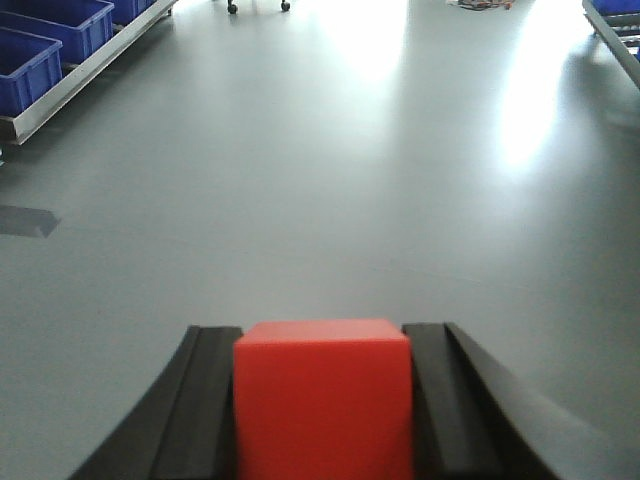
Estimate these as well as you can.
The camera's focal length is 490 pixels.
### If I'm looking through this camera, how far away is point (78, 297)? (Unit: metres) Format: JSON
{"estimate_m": 1.406}

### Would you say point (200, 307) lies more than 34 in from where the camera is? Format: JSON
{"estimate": true}

